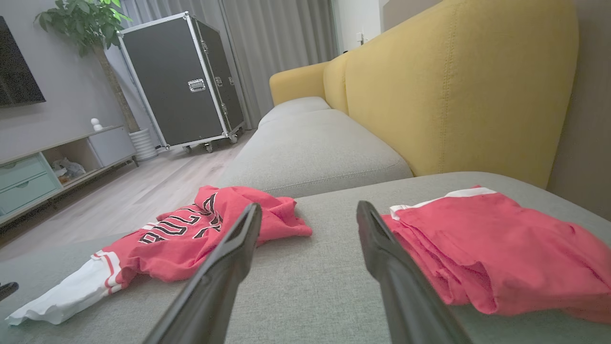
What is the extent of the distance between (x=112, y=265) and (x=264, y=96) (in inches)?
136.84

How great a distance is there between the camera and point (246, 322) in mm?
212

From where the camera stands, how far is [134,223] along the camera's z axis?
1378 millimetres

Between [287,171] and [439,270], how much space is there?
0.491m

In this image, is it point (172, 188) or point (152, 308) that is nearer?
point (152, 308)

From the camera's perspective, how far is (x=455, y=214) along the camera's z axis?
243 mm

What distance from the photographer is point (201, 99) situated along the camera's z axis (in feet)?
7.869

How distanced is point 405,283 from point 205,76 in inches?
107.12

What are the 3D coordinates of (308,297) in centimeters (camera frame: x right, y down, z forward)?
(0.3, 10.1, 22.4)

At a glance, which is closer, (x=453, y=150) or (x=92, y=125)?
(x=453, y=150)

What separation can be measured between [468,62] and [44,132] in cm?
317.6

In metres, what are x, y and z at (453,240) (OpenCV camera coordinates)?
(0.128, 0.042, 0.203)

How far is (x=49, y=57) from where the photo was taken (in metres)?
2.159

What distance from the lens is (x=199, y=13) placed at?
2.976m

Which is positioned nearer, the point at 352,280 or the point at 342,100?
the point at 352,280

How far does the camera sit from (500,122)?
1.580ft

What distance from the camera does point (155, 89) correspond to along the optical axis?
2.338 meters

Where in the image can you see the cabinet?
(29, 181)
